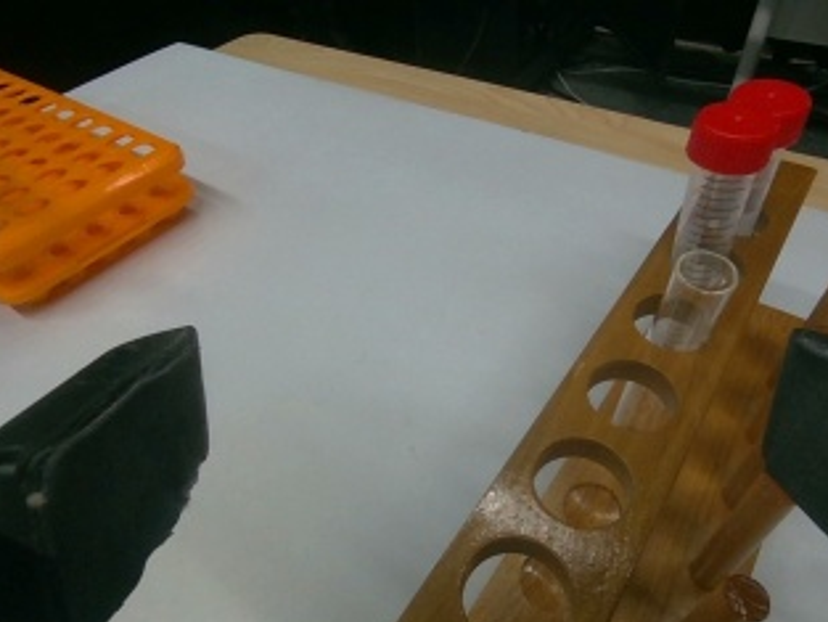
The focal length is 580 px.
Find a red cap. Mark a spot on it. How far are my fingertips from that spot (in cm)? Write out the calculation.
Where the fingertips would meet: pixel (470, 350), depth ~ 11.2 cm
Red cap: pixel (731, 141), depth ~ 14.5 cm
Ahead = object depth - fingertip depth = 14.5 - 11.2 = 3.3 cm
Right of the fingertips ~ 6.9 cm
Down from the fingertips ~ -5.1 cm
Distance = sqrt(ahead**2 + right**2 + down**2) = sqrt(3.3**2 + 6.9**2 + (-5.1)**2) = 9.2 cm
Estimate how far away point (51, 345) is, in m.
0.294
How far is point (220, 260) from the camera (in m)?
0.333
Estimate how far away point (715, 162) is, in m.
0.150
